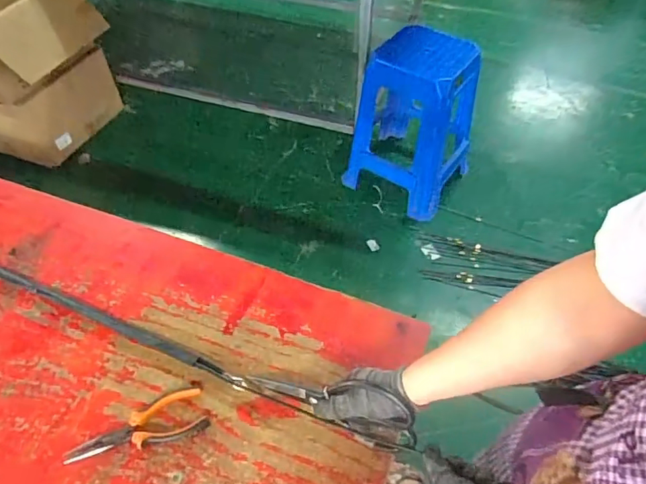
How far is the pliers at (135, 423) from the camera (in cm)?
59.8
